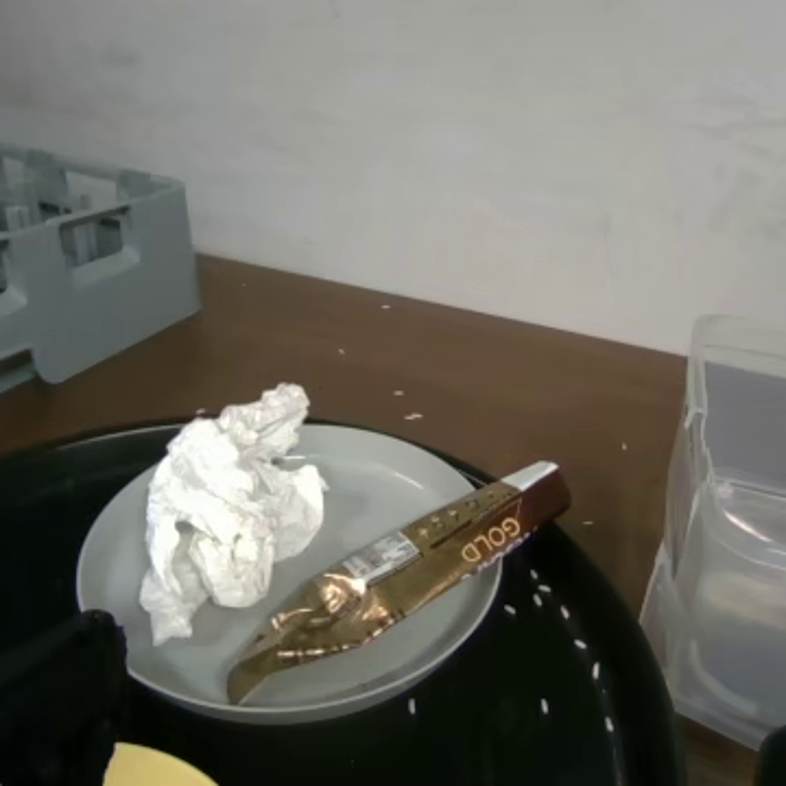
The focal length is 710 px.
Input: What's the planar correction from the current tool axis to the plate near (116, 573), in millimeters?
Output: To center the plate near (116, 573) on the tool axis, the gripper moves 152 mm left and 131 mm down.
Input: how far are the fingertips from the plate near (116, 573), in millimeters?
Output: The gap between the jaw tips and the plate near (116, 573) is about 268 mm.
